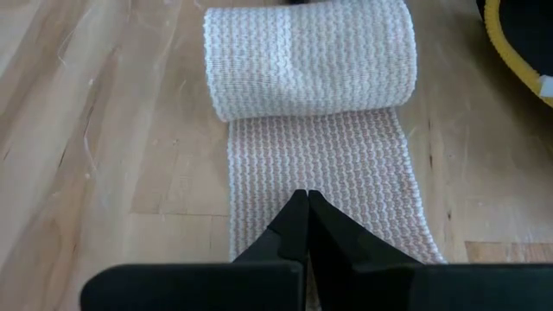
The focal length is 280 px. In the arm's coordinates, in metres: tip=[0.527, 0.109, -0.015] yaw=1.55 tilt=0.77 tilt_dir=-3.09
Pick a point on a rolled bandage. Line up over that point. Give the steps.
Rolled bandage: at (308, 64)
Spot straight below the gripper: (307, 204)
Offset right in the image ~ 0.001 m
Offset up in the image ~ 0.044 m
Image right, in the arm's axes = (cos(yaw), sin(yaw)) = (cos(1.55), sin(1.55)) = (0.021, 1.000)
Image up, in the arm's axes = (-sin(yaw), cos(yaw)) = (-1.000, 0.021)
Move = offset right * image right + offset up * image up = 0.001 * (0.021, 1.000) + 0.044 * (-1.000, 0.021) = (-0.044, 0.002) m
Goal = tip + move = (0.527, 0.109) + (-0.044, 0.002) = (0.483, 0.111) m
Length of the move = sqrt((-0.044)**2 + 0.002**2) = 0.044 m
Lined up to begin with (within 0.02 m)? 0.044 >= 0.02, so no
